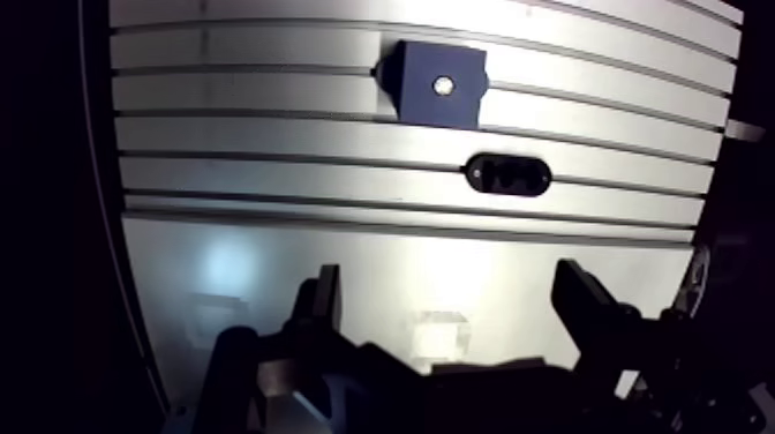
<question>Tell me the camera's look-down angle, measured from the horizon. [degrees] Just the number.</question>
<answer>67</answer>
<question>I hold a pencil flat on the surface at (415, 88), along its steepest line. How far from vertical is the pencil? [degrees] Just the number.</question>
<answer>88</answer>
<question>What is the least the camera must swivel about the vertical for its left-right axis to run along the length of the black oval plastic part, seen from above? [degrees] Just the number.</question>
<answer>0</answer>
